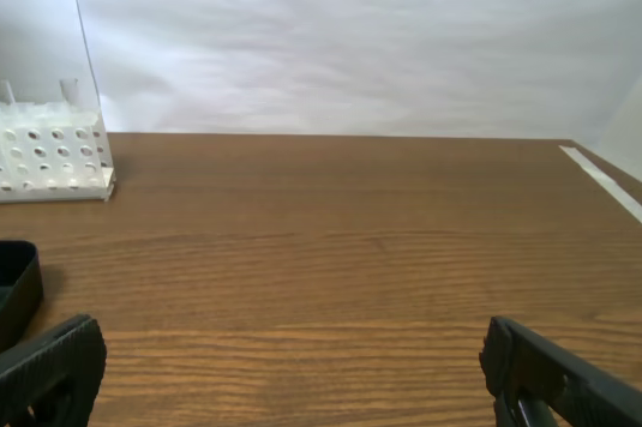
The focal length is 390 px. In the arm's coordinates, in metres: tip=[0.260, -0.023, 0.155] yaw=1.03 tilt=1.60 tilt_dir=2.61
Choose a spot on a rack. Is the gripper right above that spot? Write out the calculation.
Rack: pixel (13, 156)
Spot straight below the gripper: below the image
Offset right in the image ≈ -0.302 m
Offset up in the image ≈ 0.282 m
Image right, in the arm's axes = (cos(yaw), sin(yaw)) = (cos(1.03), sin(1.03)) = (0.515, 0.857)
Image up, in the arm's axes = (-sin(yaw), cos(yaw)) = (-0.857, 0.515)
Move = offset right × image right + offset up × image up = -0.302 × (0.515, 0.857) + 0.282 × (-0.857, 0.515) = (-0.397, -0.114) m
Target = tip + move = (0.260, -0.023) + (-0.397, -0.114) = (-0.137, -0.137) m
Length of the move = √((-0.397)² + (-0.114)²) = 0.413 m
Lined up (within 0.02 m)? 0.413 ≥ 0.02, so no
